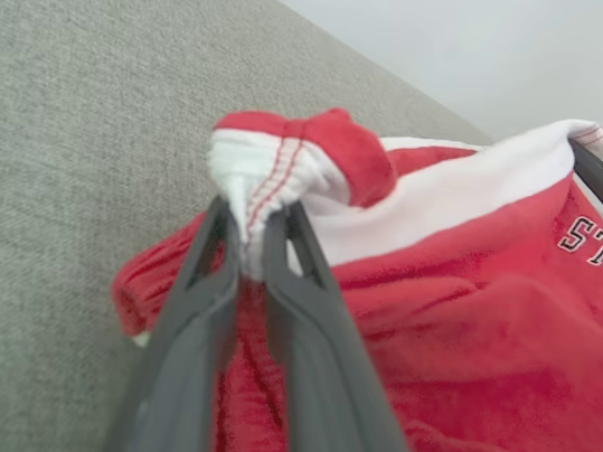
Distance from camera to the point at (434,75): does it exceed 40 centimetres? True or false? true
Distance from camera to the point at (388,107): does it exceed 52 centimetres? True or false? false
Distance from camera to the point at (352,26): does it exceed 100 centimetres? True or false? false
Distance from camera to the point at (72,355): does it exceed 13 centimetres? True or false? false
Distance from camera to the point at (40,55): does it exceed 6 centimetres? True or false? true
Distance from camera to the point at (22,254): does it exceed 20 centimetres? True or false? false
